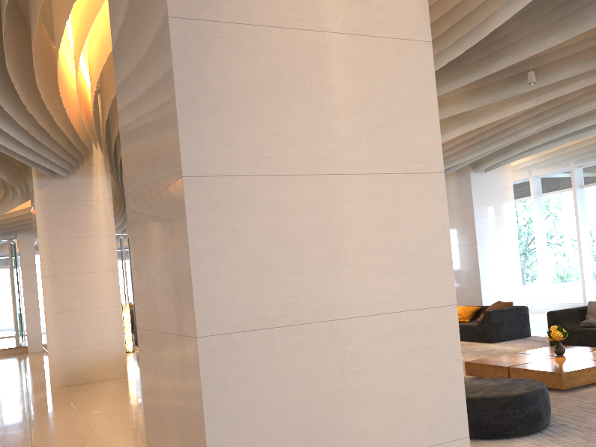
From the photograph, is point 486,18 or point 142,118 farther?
point 486,18

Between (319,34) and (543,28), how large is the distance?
4.46m

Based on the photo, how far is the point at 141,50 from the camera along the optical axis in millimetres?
3151

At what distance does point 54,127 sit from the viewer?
32.4 feet

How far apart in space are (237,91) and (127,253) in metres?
27.2

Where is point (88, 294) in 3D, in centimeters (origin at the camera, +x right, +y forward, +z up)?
(-360, 1160, -123)

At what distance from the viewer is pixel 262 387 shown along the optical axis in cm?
265

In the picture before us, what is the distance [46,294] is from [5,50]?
18.5ft

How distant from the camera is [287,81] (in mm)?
2850

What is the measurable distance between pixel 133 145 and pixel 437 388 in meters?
1.93

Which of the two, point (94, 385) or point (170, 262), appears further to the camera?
point (94, 385)

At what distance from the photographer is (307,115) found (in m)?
2.87

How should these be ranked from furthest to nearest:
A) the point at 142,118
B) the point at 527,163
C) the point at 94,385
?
the point at 527,163, the point at 94,385, the point at 142,118

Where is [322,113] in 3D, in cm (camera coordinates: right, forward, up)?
(11, 290, 47)

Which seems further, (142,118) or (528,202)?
(528,202)

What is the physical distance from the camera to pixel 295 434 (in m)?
2.68

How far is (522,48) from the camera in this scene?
6839 millimetres

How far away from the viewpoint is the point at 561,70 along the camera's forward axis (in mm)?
7711

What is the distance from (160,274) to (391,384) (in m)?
1.16

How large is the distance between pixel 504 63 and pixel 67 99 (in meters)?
5.84

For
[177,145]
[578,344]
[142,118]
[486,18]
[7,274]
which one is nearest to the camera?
[177,145]

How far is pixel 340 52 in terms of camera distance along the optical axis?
2.97 m

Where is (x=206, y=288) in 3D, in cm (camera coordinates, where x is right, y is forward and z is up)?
(-36, 261, -25)
